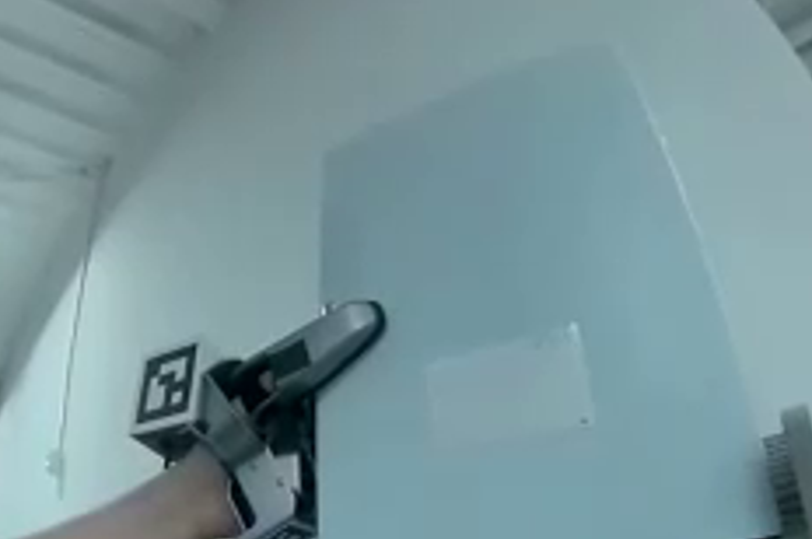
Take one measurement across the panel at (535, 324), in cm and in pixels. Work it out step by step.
Actual size ~ 22.2 cm
Edge pixels: (356, 364), (711, 285)
Apparent size = sqrt((711 - 356)**2 + (364 - 285)**2) = 364 px
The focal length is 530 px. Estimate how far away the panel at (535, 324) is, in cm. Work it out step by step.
Depth = focal length * actual size / apparent size = 530 * 22.2 / 364 = 32.3 cm
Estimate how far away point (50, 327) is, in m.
2.08
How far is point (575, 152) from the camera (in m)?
0.32
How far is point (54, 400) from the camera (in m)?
1.72
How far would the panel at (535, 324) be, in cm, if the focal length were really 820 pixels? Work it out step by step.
Depth = focal length * actual size / apparent size = 820 * 22.2 / 364 = 50.0 cm
